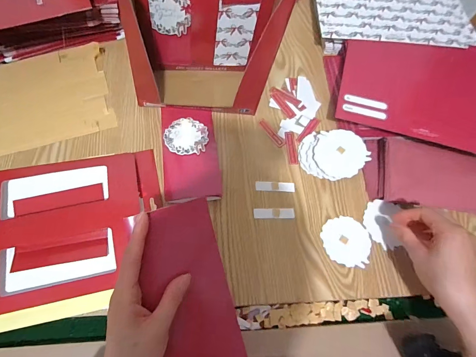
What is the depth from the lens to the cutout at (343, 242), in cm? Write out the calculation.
Opposite edges: (346, 216), (346, 267)
Physical size across the line of sight ≈ 7.3 cm
Size in the image = 267 - 216 = 51 px
Focal length ≈ 290 px
Depth = focal length * physical size / size in the image = 290 * 7.3 / 51 = 41.5 cm
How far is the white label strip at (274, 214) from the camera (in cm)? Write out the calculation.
Opposite edges: (253, 213), (294, 213)
Physical size across the line of sight ≈ 6.1 cm
Size in the image = 294 - 253 = 41 px
Depth = focal length * physical size / size in the image = 290 * 6.1 / 41 = 43.1 cm
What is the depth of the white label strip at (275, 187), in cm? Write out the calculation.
Opposite edges: (255, 186), (295, 188)
Physical size across the line of sight ≈ 6.1 cm
Size in the image = sqrt((295 - 255)^2 + (188 - 186)^2) = 40 px
Depth = focal length * physical size / size in the image = 290 * 6.1 / 40 = 44.2 cm
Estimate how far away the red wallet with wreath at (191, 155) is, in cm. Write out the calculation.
Opposite edges: (189, 108), (194, 198)
Physical size across the line of sight ≈ 14.2 cm
Size in the image = sqrt((194 - 189)^2 + (198 - 108)^2) = 90 px
Depth = focal length * physical size / size in the image = 290 * 14.2 / 90 = 45.8 cm
